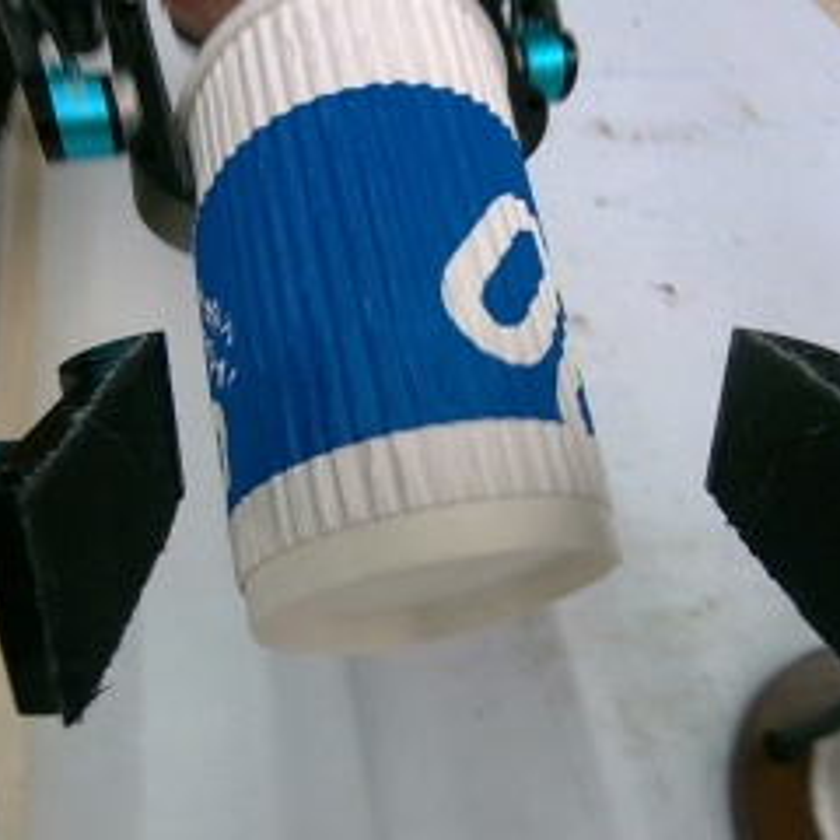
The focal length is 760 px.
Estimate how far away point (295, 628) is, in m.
0.112
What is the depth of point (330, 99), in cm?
12.0
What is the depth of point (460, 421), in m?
0.101
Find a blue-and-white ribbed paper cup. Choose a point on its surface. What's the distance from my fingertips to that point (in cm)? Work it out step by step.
Where the fingertips would meet: at (445, 463), depth ≈ 11.2 cm
Blue-and-white ribbed paper cup: at (414, 460), depth ≈ 9.9 cm
Forward = object depth - fingertip depth = 9.9 - 11.2 = -1.3 cm
Right of the fingertips ≈ -0.5 cm
Down from the fingertips ≈ -0.1 cm
Straight-line distance = sqrt(forward^2 + right^2 + down^2) = sqrt((-1.3)^2 + (-0.5)^2 + (-0.1)^2) = 1.4 cm
